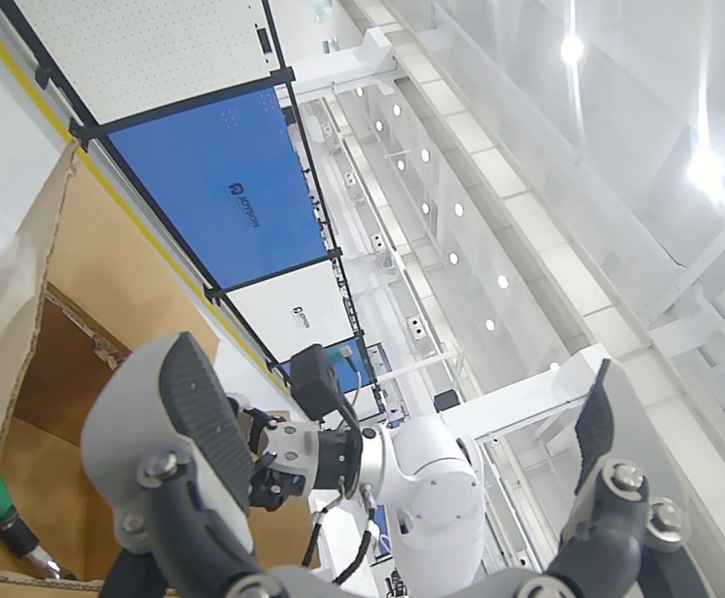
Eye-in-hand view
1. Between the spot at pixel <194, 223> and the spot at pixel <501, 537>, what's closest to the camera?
The spot at pixel <194, 223> is the nearer one.
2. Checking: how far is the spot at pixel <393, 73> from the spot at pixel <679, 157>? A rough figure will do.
Roughly 5.8 m in a straight line.
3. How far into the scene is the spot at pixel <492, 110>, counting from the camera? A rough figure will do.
Roughly 6.9 m.
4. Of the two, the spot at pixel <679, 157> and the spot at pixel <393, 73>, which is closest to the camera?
The spot at pixel <679, 157>, it seems.
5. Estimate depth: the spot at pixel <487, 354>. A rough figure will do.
Estimated at 7.6 m.
